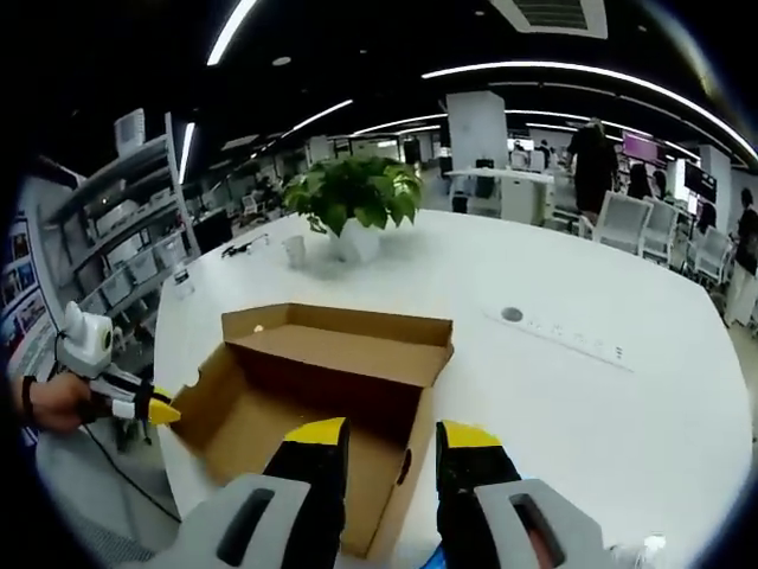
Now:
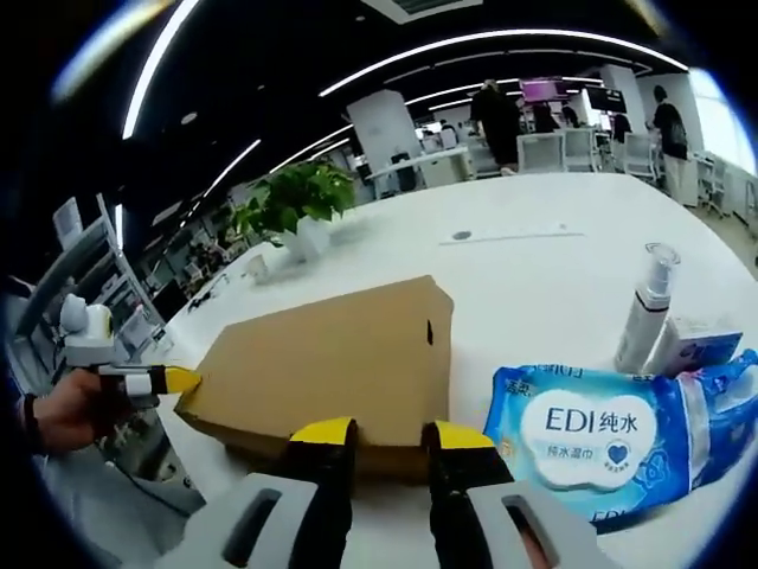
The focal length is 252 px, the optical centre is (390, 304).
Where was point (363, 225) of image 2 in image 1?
[417, 240]
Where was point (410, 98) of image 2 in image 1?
[511, 108]
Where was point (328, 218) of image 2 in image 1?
[381, 225]
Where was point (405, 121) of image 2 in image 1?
[500, 128]
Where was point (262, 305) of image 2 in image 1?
[283, 297]
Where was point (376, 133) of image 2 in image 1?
[467, 131]
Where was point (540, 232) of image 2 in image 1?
[593, 351]
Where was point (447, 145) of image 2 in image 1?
[534, 167]
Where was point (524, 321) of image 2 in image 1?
hidden
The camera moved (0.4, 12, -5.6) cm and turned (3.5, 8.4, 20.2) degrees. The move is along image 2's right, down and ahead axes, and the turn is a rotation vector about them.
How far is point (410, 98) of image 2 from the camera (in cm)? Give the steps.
In image 1: (511, 108)
Lens distortion: too large to triangulate
Depth ≈ 464.8 cm
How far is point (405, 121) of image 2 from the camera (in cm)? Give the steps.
In image 1: (500, 128)
Lens distortion: too large to triangulate
Depth ≈ 444.3 cm
